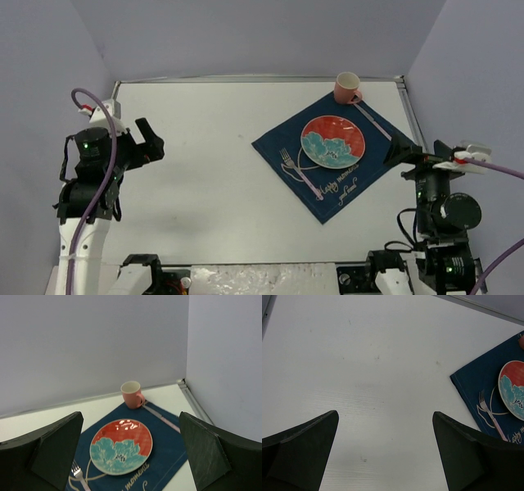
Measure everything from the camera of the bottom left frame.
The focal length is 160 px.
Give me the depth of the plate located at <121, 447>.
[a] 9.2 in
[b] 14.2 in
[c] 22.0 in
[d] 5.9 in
[c] 22.0 in

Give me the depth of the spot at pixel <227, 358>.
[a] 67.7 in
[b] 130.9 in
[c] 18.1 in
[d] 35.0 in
[c] 18.1 in

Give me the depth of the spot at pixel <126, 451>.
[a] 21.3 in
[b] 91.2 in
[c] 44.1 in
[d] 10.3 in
[a] 21.3 in

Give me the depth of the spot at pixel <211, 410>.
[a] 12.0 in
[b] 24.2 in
[b] 24.2 in

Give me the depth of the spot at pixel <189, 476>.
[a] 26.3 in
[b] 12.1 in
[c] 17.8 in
[c] 17.8 in

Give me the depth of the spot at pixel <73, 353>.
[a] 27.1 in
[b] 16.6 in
[a] 27.1 in

